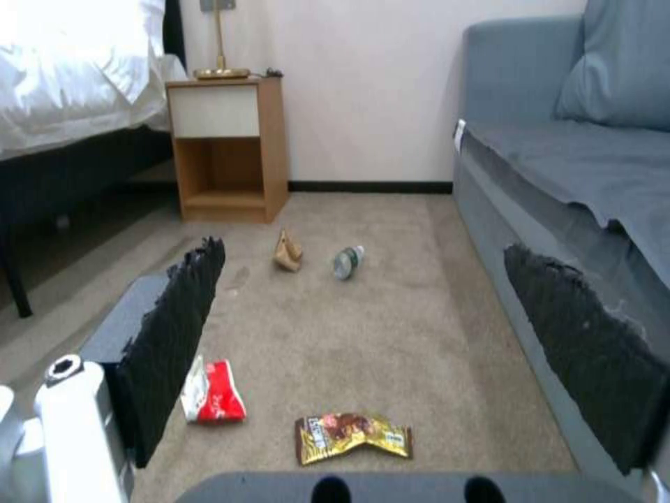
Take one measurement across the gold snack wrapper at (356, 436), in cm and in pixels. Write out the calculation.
Actual span ≈ 20.7 cm
Edge pixels: (295, 441), (411, 433)
Span in the image = √((411 - 295)² + (441 - 433)²) = 116 px
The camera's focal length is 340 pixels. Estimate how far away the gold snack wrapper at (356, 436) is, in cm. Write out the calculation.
Depth = focal length · actual span / span in the image = 340 · 20.7 / 116 = 60.7 cm
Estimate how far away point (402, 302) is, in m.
0.944
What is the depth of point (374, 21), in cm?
155.6
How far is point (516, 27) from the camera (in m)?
1.350
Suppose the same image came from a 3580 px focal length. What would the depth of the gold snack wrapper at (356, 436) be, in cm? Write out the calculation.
Depth = focal length · actual span / span in the image = 3580 · 20.7 / 116 = 638.8 cm
